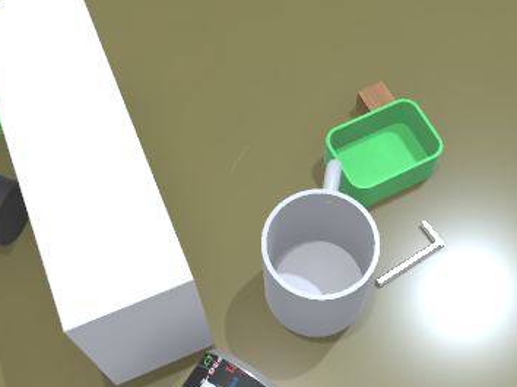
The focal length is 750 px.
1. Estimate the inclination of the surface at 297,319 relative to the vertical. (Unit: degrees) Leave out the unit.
0
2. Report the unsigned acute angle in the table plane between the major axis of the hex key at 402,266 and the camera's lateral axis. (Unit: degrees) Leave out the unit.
32
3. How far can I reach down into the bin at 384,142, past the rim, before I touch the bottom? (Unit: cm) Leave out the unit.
3.0
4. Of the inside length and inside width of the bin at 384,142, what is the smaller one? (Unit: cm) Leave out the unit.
4.8
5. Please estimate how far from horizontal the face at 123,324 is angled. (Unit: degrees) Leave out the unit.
90
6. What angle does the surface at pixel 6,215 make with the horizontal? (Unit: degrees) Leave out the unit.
89
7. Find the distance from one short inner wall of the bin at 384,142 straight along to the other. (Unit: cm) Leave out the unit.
7.0
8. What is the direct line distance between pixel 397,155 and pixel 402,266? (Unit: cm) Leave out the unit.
8.9
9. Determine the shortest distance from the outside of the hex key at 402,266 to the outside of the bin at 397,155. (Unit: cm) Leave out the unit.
2.9
